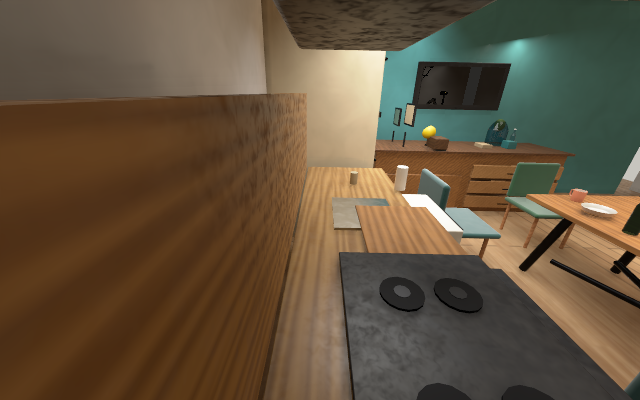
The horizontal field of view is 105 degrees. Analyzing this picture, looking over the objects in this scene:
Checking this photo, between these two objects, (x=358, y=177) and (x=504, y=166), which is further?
(x=504, y=166)

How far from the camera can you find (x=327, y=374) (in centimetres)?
62.4

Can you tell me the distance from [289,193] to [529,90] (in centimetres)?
454.7

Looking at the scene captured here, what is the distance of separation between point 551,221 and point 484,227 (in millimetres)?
2017

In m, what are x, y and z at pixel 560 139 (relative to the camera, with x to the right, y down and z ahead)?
(3.932, -0.989, 4.004)

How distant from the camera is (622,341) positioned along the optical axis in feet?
5.64

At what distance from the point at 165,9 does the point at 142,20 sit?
0.15 meters

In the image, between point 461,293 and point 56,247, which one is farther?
point 461,293

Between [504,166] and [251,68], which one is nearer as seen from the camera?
[251,68]

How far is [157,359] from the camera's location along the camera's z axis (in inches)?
8.25

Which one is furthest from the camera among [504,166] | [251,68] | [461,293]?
[504,166]

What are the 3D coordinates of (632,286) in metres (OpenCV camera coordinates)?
(2.838, 0.786, 2.224)

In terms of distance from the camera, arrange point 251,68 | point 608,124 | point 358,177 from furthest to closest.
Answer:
point 608,124, point 358,177, point 251,68

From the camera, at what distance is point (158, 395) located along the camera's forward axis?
8.35 inches

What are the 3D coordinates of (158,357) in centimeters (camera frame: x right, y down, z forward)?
(-13.9, 13.6, 21.1)

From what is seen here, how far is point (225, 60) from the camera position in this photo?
1.29 metres

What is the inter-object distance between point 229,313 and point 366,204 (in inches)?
49.42

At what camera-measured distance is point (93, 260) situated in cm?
14.8

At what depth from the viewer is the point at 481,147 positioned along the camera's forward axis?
11.300ft

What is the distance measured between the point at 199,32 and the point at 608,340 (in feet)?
10.23

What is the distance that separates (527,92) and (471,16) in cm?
144.3

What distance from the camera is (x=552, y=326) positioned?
83.8 cm

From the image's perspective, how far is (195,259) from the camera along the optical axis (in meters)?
0.27
